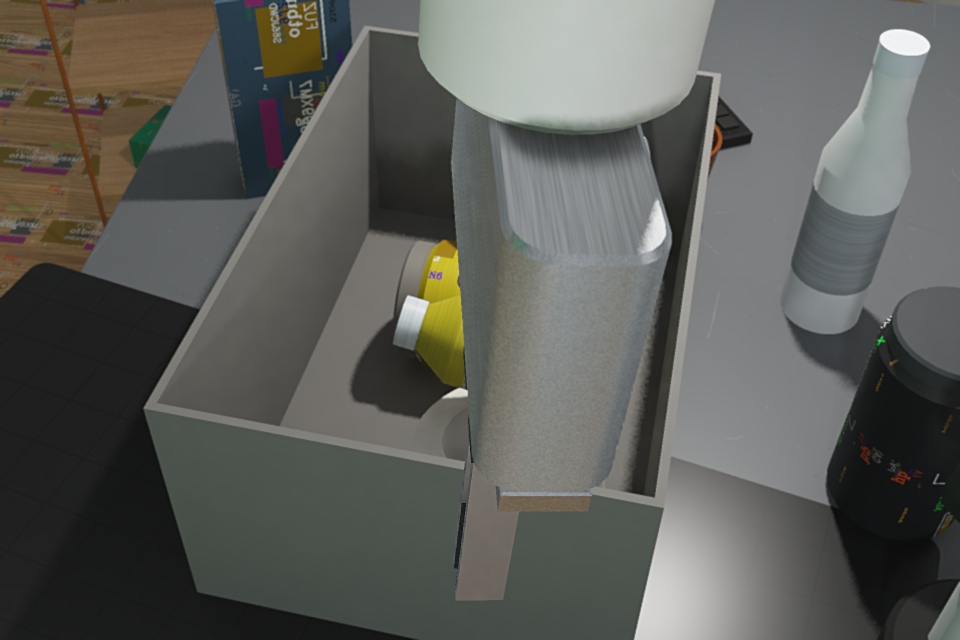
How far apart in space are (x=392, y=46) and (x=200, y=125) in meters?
0.275

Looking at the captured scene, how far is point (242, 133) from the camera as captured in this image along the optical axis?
0.903m

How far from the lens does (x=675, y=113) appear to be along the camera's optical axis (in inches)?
31.98

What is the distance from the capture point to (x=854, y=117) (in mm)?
746

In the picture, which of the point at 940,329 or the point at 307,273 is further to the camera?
the point at 307,273

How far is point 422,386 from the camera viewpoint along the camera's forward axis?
79.8 cm

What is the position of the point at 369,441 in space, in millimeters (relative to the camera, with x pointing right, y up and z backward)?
(-75, -82, -762)

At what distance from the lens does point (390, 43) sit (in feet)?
2.706

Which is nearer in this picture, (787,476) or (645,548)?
(645,548)

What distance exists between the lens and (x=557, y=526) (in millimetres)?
552

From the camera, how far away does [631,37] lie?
0.604 ft

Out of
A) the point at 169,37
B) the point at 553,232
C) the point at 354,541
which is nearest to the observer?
the point at 553,232

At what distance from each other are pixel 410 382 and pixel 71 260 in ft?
5.484

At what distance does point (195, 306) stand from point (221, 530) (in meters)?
0.274

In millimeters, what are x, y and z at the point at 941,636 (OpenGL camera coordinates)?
(248, -170, -604)

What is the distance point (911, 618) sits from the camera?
2.090 ft

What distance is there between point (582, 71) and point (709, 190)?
0.806 metres
